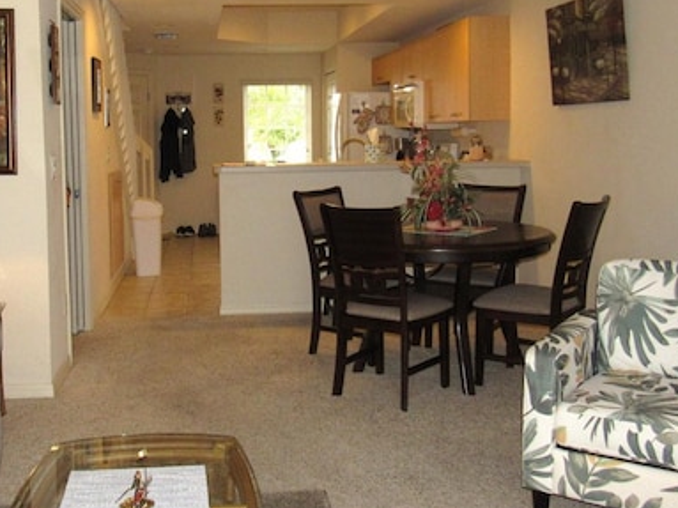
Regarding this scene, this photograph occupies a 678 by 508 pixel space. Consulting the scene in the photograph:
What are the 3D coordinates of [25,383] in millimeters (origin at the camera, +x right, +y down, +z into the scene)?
(-1500, 622, 3648)

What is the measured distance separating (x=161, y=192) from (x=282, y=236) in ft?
14.9

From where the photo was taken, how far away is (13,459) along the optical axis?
2.95 m

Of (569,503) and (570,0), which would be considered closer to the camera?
(569,503)

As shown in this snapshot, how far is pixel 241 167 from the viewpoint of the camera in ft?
17.1

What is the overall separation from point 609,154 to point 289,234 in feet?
6.78

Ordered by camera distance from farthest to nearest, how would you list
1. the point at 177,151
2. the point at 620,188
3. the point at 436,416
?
the point at 177,151 → the point at 620,188 → the point at 436,416

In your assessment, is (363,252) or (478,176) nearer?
(363,252)

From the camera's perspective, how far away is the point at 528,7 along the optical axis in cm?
520

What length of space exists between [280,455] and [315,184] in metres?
2.64

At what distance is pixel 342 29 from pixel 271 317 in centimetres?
404

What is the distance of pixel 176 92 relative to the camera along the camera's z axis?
9.39 m

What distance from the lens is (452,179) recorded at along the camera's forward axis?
408 centimetres

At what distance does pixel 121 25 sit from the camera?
6.21m

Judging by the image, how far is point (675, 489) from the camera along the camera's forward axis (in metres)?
2.35

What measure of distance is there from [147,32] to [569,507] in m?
5.83

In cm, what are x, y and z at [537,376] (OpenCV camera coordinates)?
(60, 37, 250)

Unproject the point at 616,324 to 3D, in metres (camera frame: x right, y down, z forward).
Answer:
(0.96, 0.24, 2.86)

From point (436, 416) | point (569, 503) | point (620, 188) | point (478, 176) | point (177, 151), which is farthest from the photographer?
point (177, 151)

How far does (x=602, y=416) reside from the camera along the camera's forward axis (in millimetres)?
2430

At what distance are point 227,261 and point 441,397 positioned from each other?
6.65ft

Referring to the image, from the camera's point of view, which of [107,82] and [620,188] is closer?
[620,188]

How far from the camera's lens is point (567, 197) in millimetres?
4920
